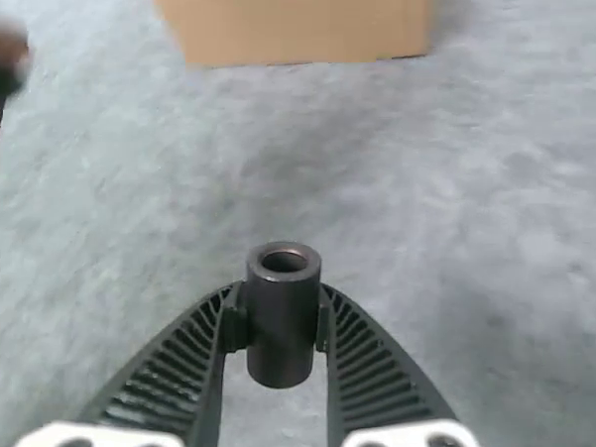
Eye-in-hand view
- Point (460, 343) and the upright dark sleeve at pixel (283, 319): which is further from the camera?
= point (460, 343)
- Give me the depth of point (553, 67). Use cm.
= 28.1
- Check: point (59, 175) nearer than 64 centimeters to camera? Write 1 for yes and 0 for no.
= 1
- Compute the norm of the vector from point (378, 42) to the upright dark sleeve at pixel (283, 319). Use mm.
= 246
